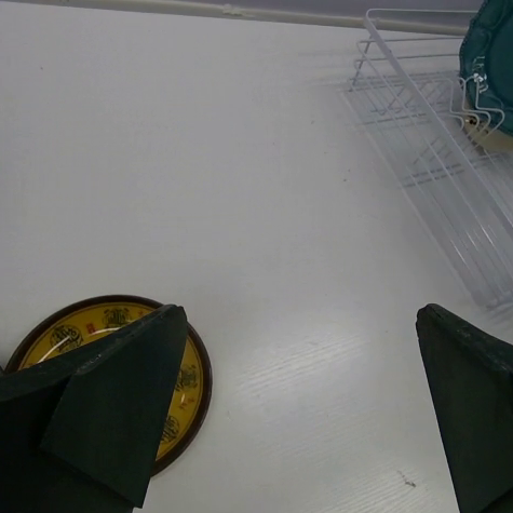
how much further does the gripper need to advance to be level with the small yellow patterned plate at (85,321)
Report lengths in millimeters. The small yellow patterned plate at (85,321): 98 millimeters.
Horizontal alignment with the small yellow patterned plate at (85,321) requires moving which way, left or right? Left, that's it.
